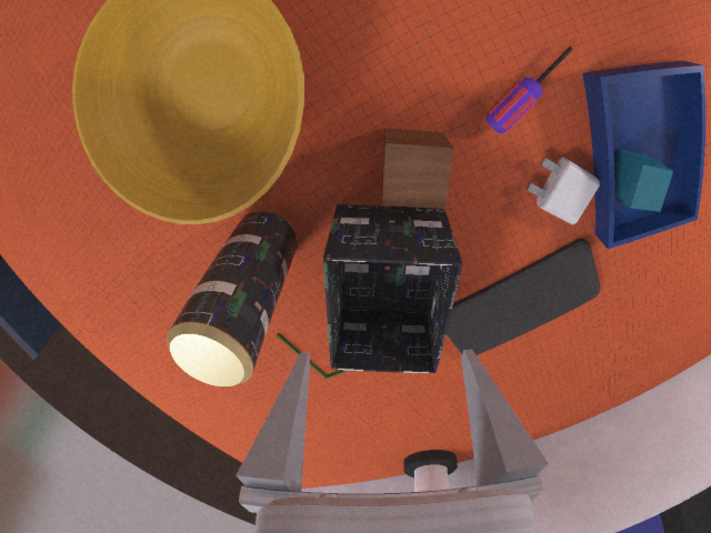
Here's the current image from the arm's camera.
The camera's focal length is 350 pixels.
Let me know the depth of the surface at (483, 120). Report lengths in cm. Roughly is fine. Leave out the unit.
22
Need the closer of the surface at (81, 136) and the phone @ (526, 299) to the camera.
surface at (81, 136)
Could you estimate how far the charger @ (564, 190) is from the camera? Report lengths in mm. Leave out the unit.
223
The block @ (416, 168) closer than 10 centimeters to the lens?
no
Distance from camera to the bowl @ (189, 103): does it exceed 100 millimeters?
yes
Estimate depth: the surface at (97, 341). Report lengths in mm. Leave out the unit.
406
